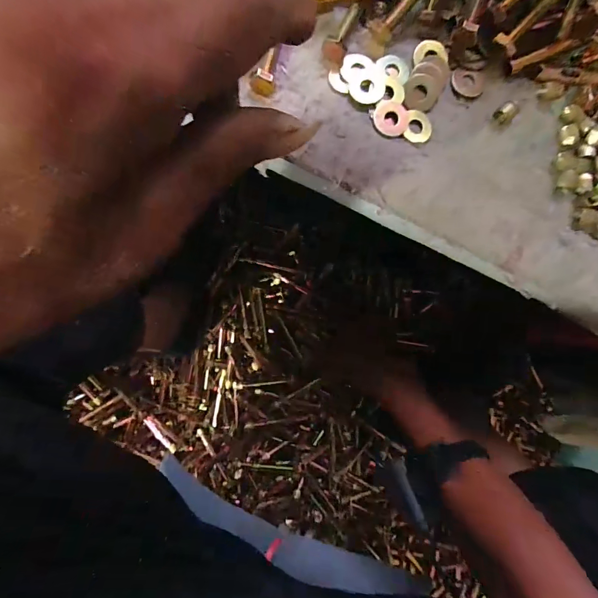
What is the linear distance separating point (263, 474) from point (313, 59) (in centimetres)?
58.5

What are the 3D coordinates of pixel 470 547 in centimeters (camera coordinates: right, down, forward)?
(15.2, 22.1, 33.2)

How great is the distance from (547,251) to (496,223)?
4.3 cm

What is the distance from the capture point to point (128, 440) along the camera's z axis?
24.60 inches

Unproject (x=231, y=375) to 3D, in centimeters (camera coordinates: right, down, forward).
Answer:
(-10.8, 12.3, 60.5)

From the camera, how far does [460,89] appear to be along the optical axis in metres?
0.268

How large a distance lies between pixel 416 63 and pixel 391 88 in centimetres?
3.0

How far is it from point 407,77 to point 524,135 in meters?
0.094

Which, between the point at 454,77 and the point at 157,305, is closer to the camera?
the point at 454,77

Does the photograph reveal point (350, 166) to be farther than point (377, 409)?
No

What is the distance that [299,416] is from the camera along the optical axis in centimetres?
59.6

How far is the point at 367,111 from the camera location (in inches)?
10.12

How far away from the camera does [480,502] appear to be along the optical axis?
334mm

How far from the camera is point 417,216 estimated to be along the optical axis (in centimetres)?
26.3

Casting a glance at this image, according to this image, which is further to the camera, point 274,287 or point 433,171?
point 274,287

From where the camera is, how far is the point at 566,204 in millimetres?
268

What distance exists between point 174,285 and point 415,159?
1.568 ft

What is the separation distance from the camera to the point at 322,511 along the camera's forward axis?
60.3cm

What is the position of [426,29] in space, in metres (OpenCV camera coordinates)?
(0.092, -0.195, 0.271)

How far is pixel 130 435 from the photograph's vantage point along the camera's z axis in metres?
0.627

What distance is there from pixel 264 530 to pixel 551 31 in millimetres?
573
